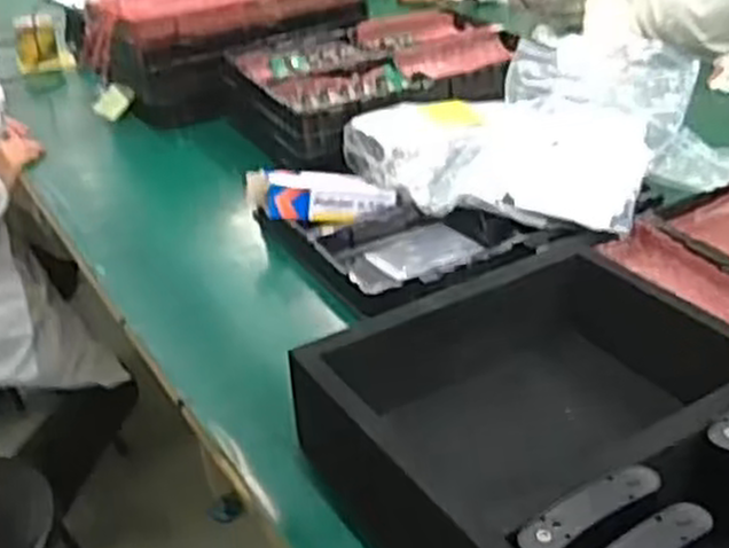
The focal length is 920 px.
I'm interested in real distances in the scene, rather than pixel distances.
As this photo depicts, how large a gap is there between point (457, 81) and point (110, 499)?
1.246m

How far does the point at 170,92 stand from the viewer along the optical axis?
1.762 meters

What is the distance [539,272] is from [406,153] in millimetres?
425

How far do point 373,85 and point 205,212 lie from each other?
0.395m

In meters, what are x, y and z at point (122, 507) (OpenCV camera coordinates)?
(-0.556, 0.535, 2.086)

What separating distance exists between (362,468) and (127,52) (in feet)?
4.085

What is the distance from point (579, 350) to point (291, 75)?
841mm

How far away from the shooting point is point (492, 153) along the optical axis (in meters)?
1.345

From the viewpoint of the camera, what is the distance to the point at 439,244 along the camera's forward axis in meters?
1.308

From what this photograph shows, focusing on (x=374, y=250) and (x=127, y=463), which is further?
(x=127, y=463)

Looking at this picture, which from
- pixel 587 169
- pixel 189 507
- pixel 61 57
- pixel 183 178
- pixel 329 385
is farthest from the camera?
pixel 61 57

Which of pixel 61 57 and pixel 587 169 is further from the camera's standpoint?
pixel 61 57

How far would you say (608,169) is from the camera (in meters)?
1.304

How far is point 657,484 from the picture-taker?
691mm

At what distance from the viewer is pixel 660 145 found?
144.2 centimetres

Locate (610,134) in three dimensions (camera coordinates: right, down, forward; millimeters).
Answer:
(356, -202, 1340)

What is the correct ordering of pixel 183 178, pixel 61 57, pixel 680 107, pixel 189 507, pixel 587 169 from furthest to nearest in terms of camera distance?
pixel 61 57
pixel 189 507
pixel 183 178
pixel 680 107
pixel 587 169

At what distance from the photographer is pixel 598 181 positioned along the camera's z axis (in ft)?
4.239

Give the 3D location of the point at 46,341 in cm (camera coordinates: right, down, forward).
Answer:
(-60.8, 12.8, 173.9)

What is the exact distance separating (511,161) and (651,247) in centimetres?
23.2

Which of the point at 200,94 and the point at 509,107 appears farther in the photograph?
the point at 200,94

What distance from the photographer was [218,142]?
174.4cm

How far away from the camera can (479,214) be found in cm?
132.6
